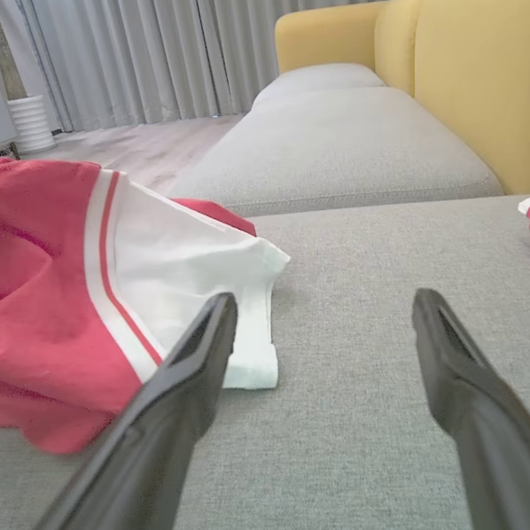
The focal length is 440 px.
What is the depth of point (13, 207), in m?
0.230
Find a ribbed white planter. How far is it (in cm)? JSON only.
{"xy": [28, 109], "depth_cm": 292.1}
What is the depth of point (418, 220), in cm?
43.4
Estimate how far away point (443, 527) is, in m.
0.177
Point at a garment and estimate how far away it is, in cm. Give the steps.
Location: (67, 271)
Endpoints: (58, 451), (113, 171)
Span in the image = √((113 - 58)² + (451 - 171)²) = 285 px
Real span ≈ 15.5 cm
Depth = focal length × real span / span in the image = 440 × 15.5 / 285 = 23.9 cm
